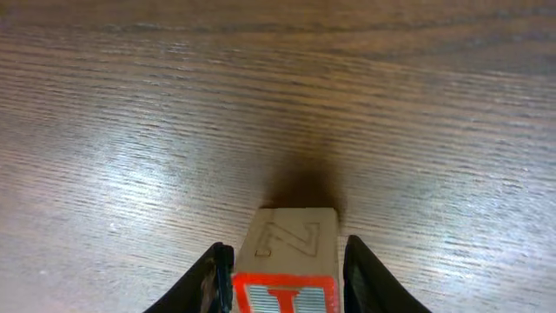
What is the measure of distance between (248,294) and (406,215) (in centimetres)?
5.8

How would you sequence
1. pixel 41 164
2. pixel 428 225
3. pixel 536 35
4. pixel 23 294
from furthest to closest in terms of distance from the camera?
pixel 23 294, pixel 41 164, pixel 428 225, pixel 536 35

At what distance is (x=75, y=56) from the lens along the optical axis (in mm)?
94

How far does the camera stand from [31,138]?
0.113m

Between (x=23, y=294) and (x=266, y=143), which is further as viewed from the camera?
(x=23, y=294)

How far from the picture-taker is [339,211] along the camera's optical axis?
0.100m

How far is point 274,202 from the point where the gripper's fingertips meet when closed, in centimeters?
1.9

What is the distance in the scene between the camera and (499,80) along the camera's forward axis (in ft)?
0.242

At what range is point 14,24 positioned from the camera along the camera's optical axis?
0.305 ft

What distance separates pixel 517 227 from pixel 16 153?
19.2 centimetres

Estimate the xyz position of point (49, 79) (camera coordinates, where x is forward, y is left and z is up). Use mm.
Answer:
(100, 82, 28)

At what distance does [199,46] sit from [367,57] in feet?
0.162

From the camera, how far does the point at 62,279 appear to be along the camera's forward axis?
0.498 feet

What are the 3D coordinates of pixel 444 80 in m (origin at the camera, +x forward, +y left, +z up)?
(0.076, -0.045, 0.021)

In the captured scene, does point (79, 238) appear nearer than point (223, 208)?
No

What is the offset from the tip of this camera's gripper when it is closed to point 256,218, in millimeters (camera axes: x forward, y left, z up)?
(5, 7, 12)

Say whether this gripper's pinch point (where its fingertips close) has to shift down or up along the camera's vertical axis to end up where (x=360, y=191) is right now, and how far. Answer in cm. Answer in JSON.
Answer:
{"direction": "up", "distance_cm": 2.2}

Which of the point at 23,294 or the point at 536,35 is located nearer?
the point at 536,35

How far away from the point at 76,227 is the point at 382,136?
140 mm

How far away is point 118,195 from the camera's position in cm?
11.7

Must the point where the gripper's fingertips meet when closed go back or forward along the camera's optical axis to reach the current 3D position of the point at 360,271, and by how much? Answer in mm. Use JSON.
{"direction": "back", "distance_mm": 17}

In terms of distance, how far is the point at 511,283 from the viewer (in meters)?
0.100

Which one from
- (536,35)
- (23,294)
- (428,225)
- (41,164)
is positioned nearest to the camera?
(536,35)

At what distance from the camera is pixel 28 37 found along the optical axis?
94mm

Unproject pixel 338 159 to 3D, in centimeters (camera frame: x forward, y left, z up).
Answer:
(9.2, -2.0, -0.1)

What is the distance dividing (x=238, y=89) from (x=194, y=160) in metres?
0.032
